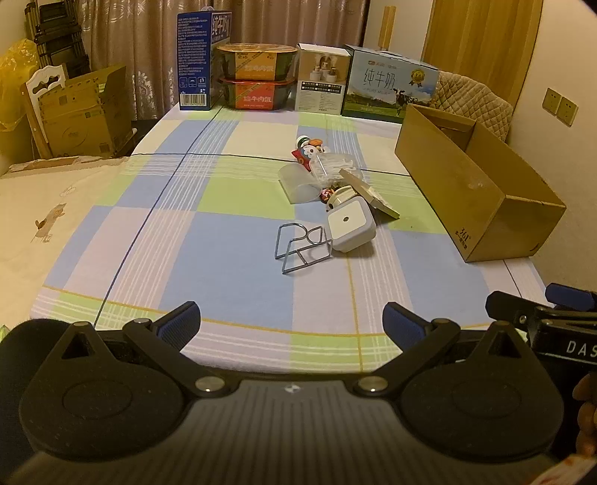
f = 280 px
<question>Work out which of the spot located at 296,184 and the spot at 283,84 is closer to the camera.</question>
<answer>The spot located at 296,184 is in front.</answer>
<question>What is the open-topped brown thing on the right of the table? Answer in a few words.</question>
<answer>An empty cardboard box</answer>
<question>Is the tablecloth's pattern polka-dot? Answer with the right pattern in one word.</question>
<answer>Plaid</answer>
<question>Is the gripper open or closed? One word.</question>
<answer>Open</answer>
